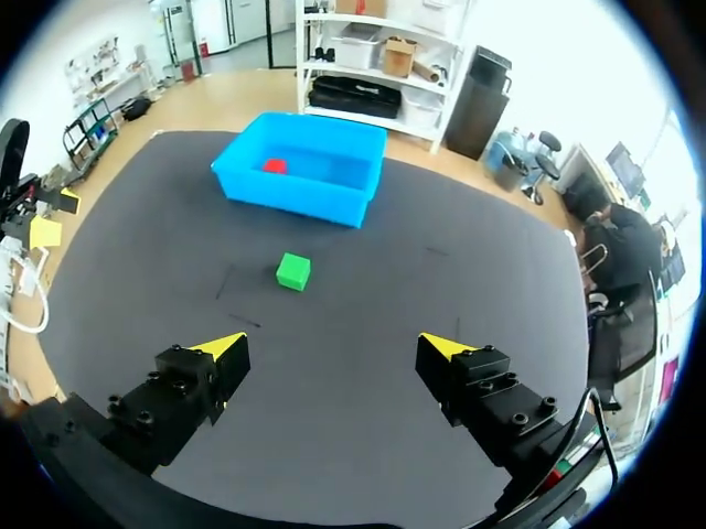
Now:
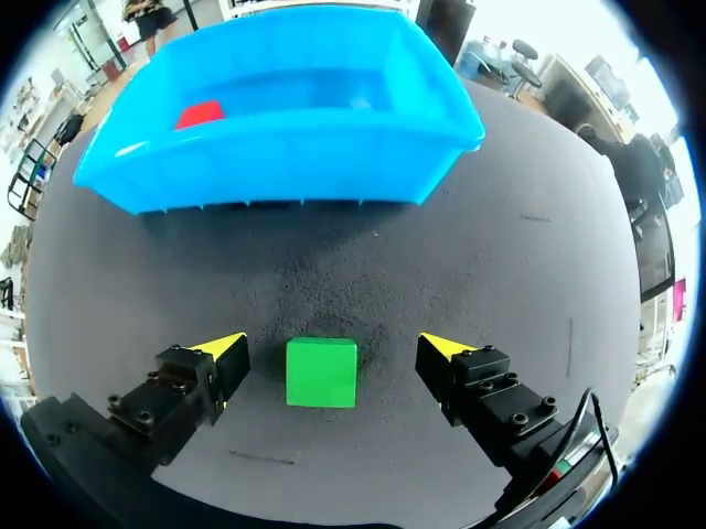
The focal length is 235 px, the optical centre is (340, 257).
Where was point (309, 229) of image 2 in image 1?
[308, 228]
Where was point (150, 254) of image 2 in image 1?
[233, 217]
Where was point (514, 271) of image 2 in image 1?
[404, 270]
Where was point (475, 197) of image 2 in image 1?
[392, 233]
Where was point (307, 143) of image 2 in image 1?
[313, 192]
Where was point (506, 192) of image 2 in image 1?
[416, 234]
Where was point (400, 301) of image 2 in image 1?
[336, 262]
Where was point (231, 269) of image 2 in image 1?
[271, 233]
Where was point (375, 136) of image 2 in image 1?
[334, 194]
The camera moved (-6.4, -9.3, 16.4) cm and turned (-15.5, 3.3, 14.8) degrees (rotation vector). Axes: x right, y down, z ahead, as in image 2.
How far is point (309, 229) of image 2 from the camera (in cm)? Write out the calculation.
Same point in image 1: (308, 228)
Lens distortion: small
With the camera's turn undone = (308, 228) rotated by (15.5, -3.3, -14.8) degrees = (276, 172)
Parallax in y = 172 − 229 = -57 px
Pixels from centre = 172 − 257 = -85 px
Depth = (focal length × move down − pixels from centre × move ahead) ÷ parallax = (235 × (-9.3) − (-85) × 16.4) ÷ (-57) = (-2185.5 − (-1394)) ÷ (-57) = -791.5 ÷ (-57) = 13.9 cm
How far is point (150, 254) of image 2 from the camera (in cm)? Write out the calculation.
Same point in image 1: (233, 217)
Lens distortion: too large to triangulate
Depth by eye ≈ 12.3 cm
